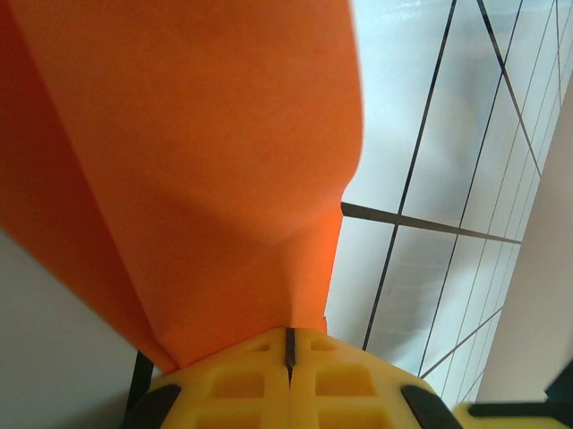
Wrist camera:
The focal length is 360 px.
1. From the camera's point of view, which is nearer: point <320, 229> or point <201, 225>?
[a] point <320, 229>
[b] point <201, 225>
[b]
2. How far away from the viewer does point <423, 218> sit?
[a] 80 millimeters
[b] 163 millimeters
[b]
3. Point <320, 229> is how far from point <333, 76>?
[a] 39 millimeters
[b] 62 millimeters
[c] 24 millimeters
[a]
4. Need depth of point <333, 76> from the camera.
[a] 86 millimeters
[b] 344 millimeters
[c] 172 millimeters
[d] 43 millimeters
[a]
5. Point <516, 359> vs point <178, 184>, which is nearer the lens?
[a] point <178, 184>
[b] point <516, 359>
[a]
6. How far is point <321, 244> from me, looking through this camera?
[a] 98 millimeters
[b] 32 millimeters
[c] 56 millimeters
[a]
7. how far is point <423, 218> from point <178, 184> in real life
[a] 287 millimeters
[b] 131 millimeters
[b]
